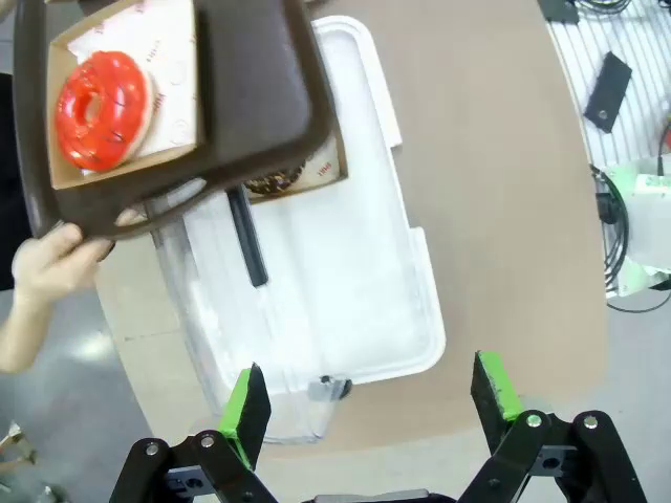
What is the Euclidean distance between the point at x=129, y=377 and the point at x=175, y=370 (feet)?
1.0 ft
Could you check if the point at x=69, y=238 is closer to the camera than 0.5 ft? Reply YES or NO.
NO
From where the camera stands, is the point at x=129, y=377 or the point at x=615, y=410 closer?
The point at x=615, y=410
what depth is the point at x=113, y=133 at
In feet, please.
0.7 ft
